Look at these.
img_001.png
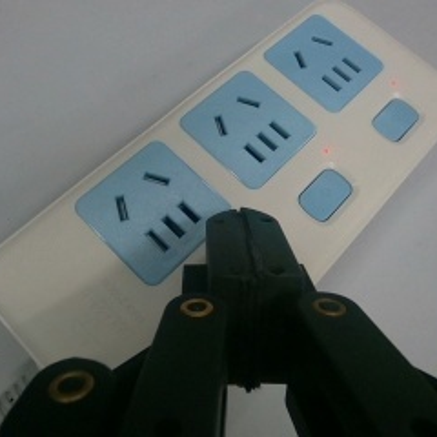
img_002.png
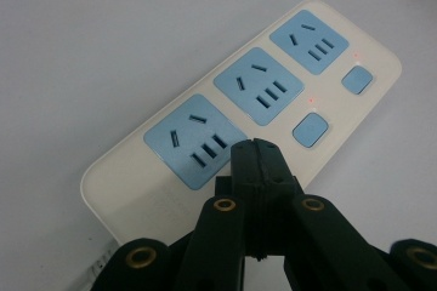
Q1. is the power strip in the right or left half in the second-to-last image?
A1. Right.

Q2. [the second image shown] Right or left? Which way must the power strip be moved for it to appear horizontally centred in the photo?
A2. Left.

